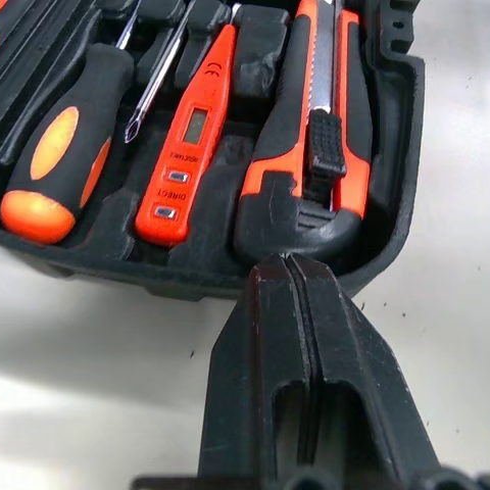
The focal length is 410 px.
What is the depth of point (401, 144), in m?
0.132
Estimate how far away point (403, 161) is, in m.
0.127
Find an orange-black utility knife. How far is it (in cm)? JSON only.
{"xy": [355, 174], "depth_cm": 12.2}
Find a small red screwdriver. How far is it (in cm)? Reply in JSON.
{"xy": [186, 142], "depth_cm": 13.3}
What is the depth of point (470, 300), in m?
0.127
